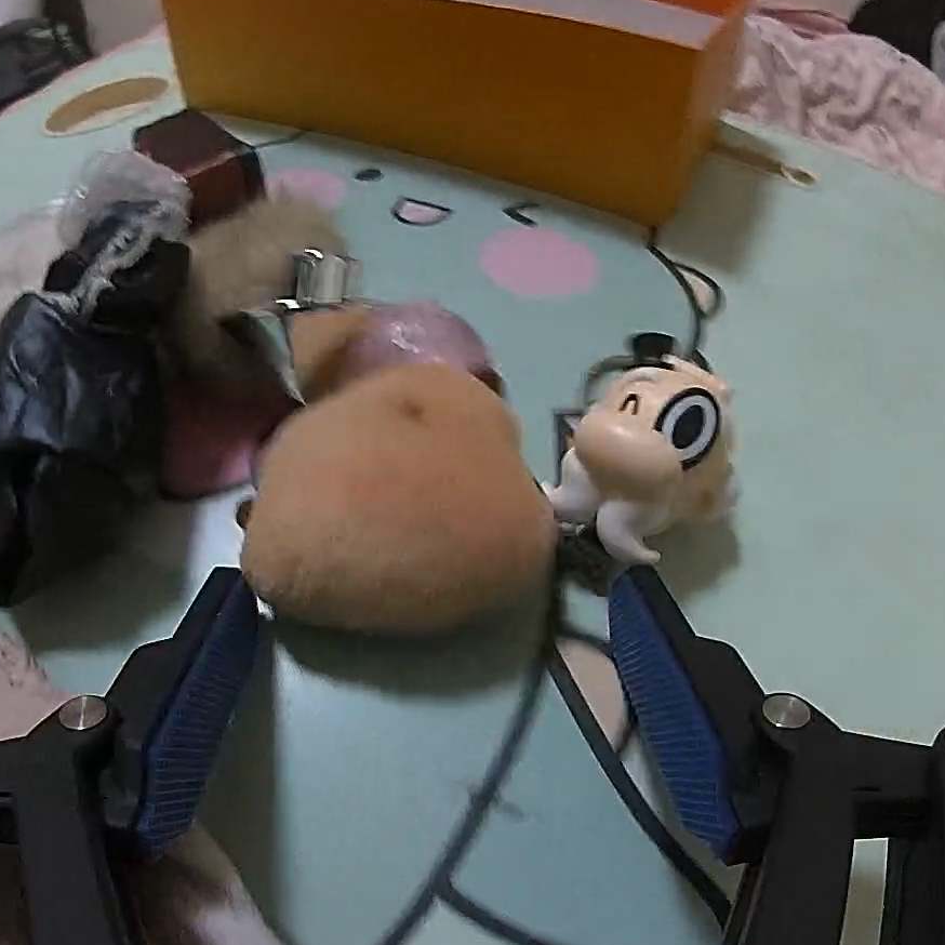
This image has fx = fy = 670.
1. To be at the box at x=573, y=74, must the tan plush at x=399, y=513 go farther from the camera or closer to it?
farther
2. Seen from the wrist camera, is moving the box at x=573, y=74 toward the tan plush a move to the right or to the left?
left
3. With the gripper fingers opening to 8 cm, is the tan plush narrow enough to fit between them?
yes
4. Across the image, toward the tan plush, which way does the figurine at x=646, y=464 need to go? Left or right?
left
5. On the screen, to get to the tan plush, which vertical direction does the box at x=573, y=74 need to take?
down
